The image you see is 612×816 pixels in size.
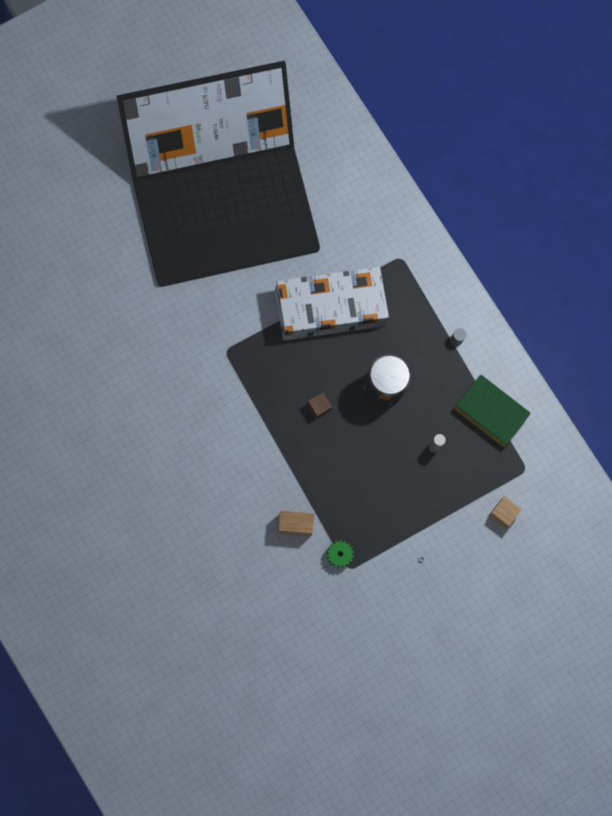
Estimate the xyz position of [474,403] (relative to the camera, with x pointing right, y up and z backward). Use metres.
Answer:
(0.298, 0.008, -2.989)

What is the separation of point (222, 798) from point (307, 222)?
102.4 centimetres

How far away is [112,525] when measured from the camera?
2.93 metres

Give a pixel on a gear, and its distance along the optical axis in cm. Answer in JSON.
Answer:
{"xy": [335, 556], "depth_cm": 292.5}

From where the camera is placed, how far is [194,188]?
3.05m

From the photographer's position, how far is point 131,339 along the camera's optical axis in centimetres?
300.1

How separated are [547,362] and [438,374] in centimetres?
91.7

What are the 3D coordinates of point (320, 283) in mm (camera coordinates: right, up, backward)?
(26, 220, -2977)

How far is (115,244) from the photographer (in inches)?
119.39

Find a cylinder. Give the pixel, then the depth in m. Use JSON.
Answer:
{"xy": [437, 443], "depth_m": 2.931}

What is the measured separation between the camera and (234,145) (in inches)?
119.81

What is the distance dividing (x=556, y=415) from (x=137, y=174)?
86.7 cm

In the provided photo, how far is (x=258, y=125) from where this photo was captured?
119.13 inches

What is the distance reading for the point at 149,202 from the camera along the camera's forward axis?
3.04 metres

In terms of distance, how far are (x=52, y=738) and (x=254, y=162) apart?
136.9 centimetres

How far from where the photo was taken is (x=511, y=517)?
2.95 meters
